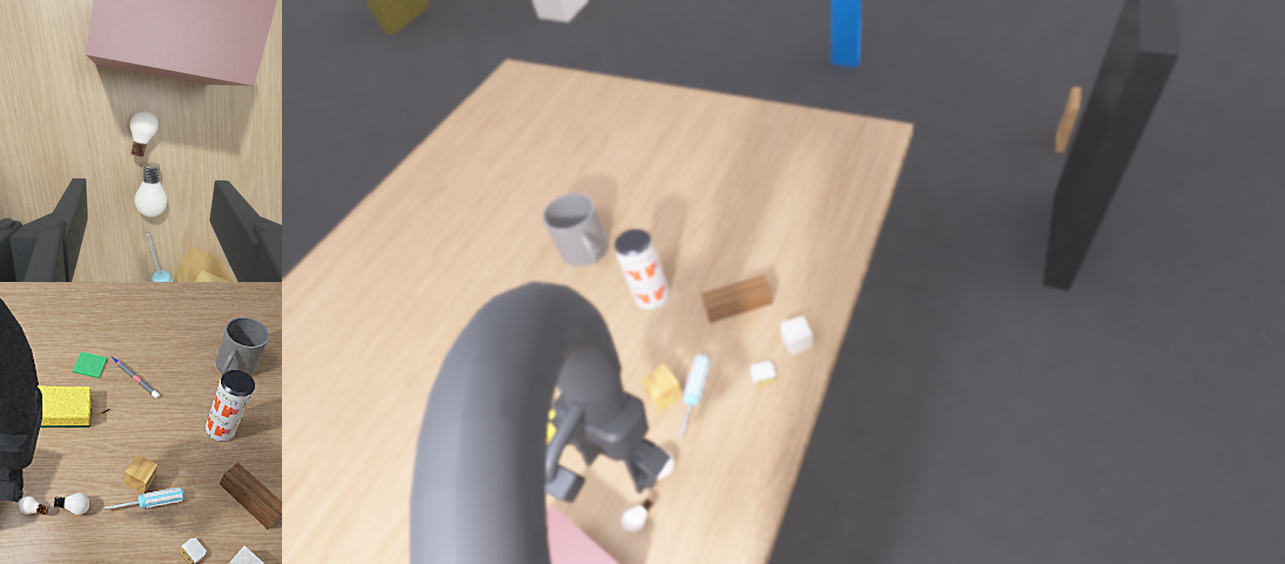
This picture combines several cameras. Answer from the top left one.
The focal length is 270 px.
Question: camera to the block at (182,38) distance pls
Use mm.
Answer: 171 mm.

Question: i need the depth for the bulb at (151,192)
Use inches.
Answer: 10.0 in.

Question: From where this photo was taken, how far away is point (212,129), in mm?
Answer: 277 mm.

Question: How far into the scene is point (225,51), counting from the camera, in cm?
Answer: 17.5 cm.

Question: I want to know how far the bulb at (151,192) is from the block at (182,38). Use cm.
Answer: 14.2 cm.

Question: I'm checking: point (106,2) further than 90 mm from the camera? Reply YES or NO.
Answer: YES.

